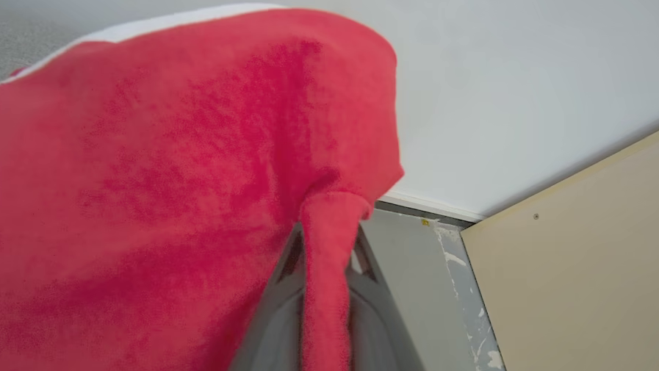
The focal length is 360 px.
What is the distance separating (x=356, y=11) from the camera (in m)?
0.420

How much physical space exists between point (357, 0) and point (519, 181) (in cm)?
47.7

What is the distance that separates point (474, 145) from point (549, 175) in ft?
0.622

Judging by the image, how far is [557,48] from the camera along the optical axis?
1.564ft

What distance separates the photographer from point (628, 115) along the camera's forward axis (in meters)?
0.579

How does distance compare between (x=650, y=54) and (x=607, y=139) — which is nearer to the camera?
(x=650, y=54)

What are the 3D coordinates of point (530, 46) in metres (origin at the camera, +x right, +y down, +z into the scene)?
(0.260, -0.180, 0.472)

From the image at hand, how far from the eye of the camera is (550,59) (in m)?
0.489

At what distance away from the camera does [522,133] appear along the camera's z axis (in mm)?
596

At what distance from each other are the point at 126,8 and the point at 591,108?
651 mm

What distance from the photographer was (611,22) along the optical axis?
448 mm

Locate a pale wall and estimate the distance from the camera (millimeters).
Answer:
(530, 36), 460 millimeters

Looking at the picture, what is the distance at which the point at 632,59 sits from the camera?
493 mm

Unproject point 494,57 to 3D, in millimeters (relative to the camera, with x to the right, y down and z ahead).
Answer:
(217, -168, 483)

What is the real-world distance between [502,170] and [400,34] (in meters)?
0.359

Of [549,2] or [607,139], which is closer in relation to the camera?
[549,2]

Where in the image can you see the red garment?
[111, 220]

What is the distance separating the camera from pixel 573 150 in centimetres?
63.4
